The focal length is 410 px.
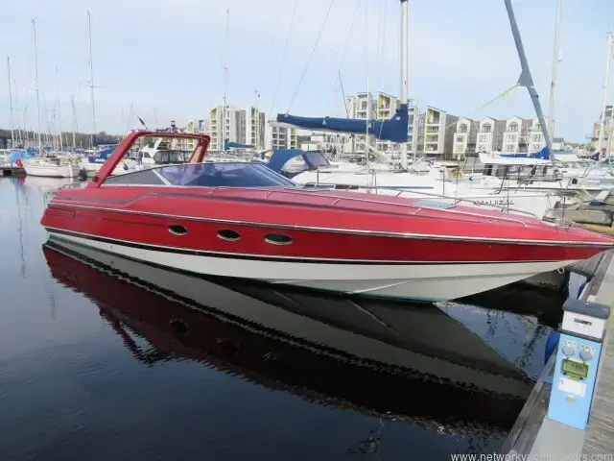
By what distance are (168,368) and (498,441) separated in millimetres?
3062

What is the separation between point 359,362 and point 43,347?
11.4 feet

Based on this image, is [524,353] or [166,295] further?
[166,295]

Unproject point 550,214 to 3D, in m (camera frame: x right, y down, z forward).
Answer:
(5.21, -0.34, 8.84)

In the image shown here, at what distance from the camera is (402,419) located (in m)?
3.46

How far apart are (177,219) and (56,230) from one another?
439 cm

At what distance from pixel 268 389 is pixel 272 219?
2341mm

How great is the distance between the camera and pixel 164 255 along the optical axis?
682cm

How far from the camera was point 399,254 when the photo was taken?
16.5ft

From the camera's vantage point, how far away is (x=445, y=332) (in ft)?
16.9

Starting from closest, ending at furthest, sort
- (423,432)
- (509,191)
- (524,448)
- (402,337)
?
(524,448), (423,432), (402,337), (509,191)

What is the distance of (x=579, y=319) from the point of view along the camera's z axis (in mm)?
2520

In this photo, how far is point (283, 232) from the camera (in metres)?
5.48

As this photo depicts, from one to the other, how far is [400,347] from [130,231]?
4935 mm

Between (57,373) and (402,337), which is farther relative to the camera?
(402,337)

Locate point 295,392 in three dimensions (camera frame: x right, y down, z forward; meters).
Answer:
(-0.11, 1.50, 3.83)

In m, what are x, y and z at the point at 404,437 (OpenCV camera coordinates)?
(0.76, 1.62, 3.22)

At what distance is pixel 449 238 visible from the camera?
479cm

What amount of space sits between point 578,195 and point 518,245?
30.0 feet

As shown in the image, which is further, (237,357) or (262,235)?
(262,235)

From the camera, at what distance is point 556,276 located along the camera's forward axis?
282 inches

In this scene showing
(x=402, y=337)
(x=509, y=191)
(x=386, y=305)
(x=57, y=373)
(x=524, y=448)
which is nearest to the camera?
(x=524, y=448)

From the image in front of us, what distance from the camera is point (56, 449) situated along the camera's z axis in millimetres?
3012
